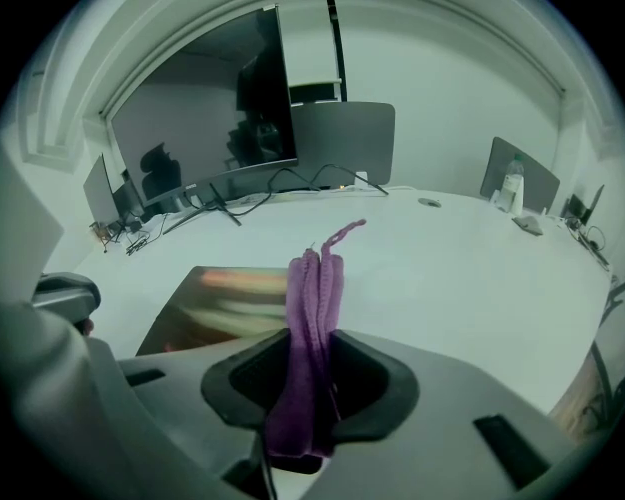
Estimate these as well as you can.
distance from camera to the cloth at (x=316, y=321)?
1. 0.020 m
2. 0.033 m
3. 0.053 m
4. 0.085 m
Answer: 4. 0.085 m
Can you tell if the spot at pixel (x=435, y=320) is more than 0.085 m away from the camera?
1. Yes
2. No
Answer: 1. Yes
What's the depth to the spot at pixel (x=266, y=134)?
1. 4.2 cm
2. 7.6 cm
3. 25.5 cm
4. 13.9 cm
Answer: 3. 25.5 cm
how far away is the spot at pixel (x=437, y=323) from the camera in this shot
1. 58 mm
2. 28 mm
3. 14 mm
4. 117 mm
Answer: 4. 117 mm
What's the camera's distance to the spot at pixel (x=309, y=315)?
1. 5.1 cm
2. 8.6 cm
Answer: 2. 8.6 cm
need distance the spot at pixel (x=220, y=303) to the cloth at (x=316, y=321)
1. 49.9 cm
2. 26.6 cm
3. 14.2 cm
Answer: 3. 14.2 cm
